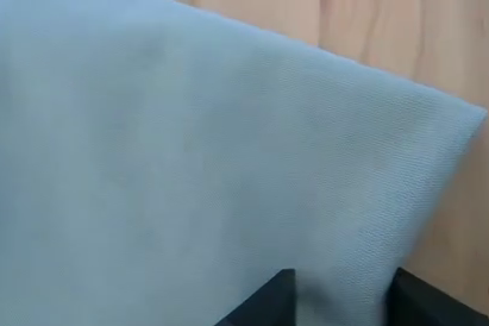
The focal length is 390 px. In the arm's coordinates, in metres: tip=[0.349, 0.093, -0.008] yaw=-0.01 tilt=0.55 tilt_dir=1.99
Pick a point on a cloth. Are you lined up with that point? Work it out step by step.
Cloth: at (174, 156)
Going straight down, the gripper lands at: (336, 285)
Gap right in the image: about -0.048 m
Gap up in the image: about 0.040 m
Image right, in the arm's axes = (cos(yaw), sin(yaw)) = (cos(-0.01), sin(-0.01)) = (1.000, -0.010)
Image up, in the arm's axes = (-sin(yaw), cos(yaw)) = (0.010, 1.000)
Move = gap right * image right + gap up * image up = -0.048 * (1.000, -0.010) + 0.040 * (0.010, 1.000) = (-0.048, 0.040) m
Target = tip + move = (0.349, 0.093) + (-0.048, 0.040) = (0.301, 0.133) m
Distance to move = sqrt((-0.048)^2 + 0.040^2) = 0.062 m
Lined up (within 0.02 m)? 0.062 >= 0.02, so no
